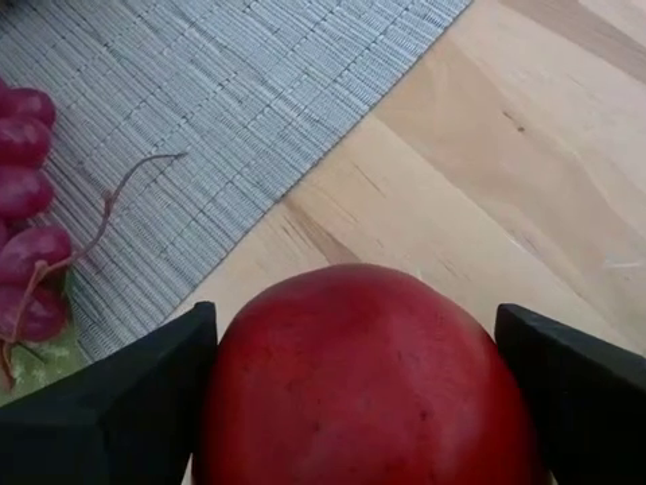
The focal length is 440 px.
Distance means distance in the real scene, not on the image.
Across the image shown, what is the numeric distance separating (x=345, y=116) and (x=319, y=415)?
0.417 feet

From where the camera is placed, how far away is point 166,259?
0.164 metres

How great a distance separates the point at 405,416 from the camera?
71 millimetres

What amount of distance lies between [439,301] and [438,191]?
80 millimetres

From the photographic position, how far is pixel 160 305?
6.27 inches

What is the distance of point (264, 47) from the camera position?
0.600 feet

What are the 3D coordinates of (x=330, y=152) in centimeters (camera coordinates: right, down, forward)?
(0.3, -3.4, 16.9)

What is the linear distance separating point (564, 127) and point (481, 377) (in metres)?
0.124

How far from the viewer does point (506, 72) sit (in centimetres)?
17.0

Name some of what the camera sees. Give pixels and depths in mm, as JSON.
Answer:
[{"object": "dark red apple", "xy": [366, 377], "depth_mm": 74}]

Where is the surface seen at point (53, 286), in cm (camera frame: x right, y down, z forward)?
(-8.9, 1.4, 14.3)

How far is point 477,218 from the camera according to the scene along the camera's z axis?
157mm

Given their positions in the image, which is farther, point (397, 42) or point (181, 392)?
point (397, 42)

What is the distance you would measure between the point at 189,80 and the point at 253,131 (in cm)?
3.8

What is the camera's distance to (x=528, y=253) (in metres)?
0.152

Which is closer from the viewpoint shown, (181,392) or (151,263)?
(181,392)

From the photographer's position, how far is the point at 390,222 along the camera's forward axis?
160mm

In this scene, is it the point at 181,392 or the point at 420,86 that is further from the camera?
the point at 420,86
